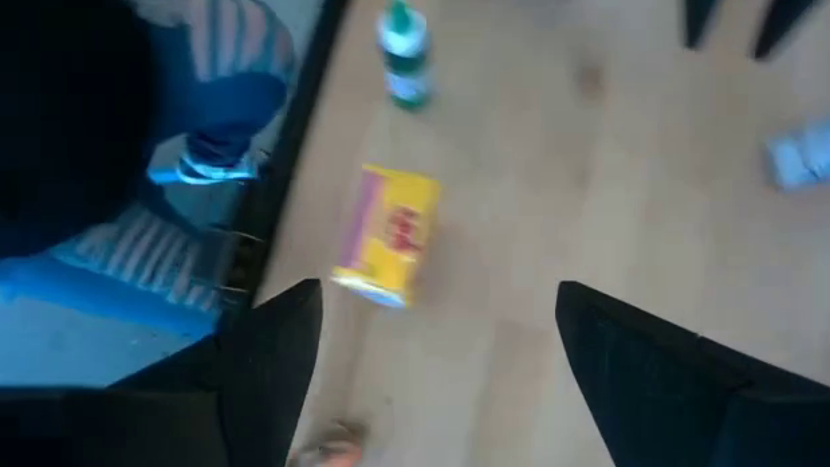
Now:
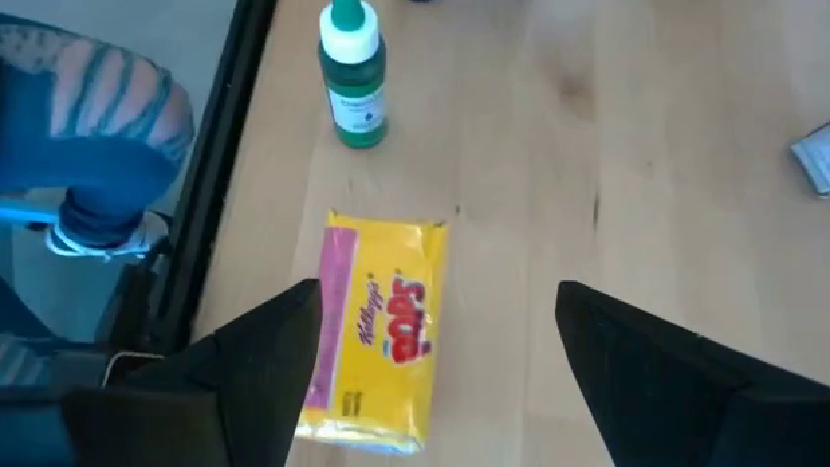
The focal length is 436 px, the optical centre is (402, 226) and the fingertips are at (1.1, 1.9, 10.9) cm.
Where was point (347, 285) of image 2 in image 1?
[374, 206]
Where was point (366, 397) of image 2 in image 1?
[376, 268]
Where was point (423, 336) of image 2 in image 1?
[412, 240]
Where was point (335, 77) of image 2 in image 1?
[390, 63]
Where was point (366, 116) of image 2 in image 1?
[413, 89]
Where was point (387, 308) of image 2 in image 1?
[394, 221]
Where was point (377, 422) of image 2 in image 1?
[380, 282]
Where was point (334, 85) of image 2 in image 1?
[389, 67]
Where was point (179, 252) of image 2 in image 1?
[274, 173]
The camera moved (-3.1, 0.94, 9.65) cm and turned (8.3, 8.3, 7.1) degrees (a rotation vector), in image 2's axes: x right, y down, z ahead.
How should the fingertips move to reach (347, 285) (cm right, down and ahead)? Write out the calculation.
In image 1: (374, 206)
Lens distortion: small
Without the rotation = (374, 206) rotated by (-8.3, -8.3, -7.1) degrees = (311, 277)
Parallax in x = 311 − 347 = -36 px
Pixels from centre = 311 − 402 = -91 px
Depth = (focal length × move right − pixels from centre × move ahead) / parallax = (436 × (-3.1) − (-91) × 9.65) / (-36) = (-1351.6 − (-878.15)) / (-36) = -473.45 / (-36) = 13.2 cm
Right of the camera = (x − centre x) × depth / focal length = (347 − 402) × 13.2 / 436 = -1.7 cm
Down from the camera = (y − centre y) × depth / focal length = (285 − 226) × 13.2 / 436 = 1.8 cm
From the fingertips = (right, down, depth) − fingertips = (-1.7, 1.8, 13.2) − (1.1, 1.9, 10.9) = (-2.8, -0.1, 2.3) cm
Between the fingers? no
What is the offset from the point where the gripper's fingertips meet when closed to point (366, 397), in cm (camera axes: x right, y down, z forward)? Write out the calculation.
In image 1: (376, 268)
Lens distortion: small
Without the rotation = (376, 268) rotated by (-8.3, -8.3, -7.1) degrees = (320, 342)
Parallax in y = 342 − 397 = -55 px
Pixels from centre = 342 − 226 = 116 px
Depth = (focal length × move down − pixels from centre × move ahead) / parallax = (436 × 0.94 − 116 × 9.65) / (-55) = (409.84 − 1119.4) / (-55) = -709.56 / (-55) = 12.9 cm
Right of the camera = (x − centre x) × depth / focal length = (366 − 402) × 12.9 / 436 = -1.1 cm
Down from the camera = (y − centre y) × depth / focal length = (397 − 226) × 12.9 / 436 = 5.1 cm
From the fingertips = (right, down, depth) − fingertips = (-1.1, 5.1, 12.9) − (1.1, 1.9, 10.9) = (-2.2, 3.2, 2.0) cm
Between the fingers? no
